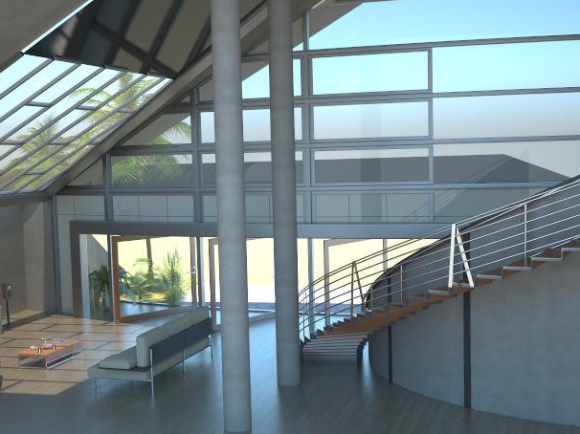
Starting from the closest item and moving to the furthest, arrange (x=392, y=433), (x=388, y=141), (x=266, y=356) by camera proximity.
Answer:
(x=392, y=433) < (x=266, y=356) < (x=388, y=141)

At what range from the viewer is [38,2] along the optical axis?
10.8m

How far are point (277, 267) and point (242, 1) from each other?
15.2 feet

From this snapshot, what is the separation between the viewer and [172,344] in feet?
45.9

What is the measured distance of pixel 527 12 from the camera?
16197mm

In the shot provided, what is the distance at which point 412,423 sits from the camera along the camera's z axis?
11585 mm

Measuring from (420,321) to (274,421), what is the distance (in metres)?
2.74

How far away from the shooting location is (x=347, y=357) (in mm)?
15413

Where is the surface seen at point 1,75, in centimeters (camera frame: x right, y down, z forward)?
(-418, -206, 1218)

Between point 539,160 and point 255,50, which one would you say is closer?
point 539,160

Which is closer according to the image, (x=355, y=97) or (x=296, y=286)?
(x=296, y=286)

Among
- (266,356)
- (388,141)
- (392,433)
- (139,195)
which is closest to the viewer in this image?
(392,433)

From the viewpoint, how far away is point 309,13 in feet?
56.1

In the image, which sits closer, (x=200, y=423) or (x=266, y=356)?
(x=200, y=423)

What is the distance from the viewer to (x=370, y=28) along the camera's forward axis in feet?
55.1

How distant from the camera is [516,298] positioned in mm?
11637

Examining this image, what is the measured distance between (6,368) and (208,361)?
3626 millimetres

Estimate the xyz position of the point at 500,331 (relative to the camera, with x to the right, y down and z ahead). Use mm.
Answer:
(2893, 1579, 11815)

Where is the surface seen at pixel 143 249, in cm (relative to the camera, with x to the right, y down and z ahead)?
(-336, 76, 1929)

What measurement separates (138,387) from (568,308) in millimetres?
6713

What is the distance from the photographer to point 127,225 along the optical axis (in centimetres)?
1876

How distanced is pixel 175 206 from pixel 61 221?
3.37 m

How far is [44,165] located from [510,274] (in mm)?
10668
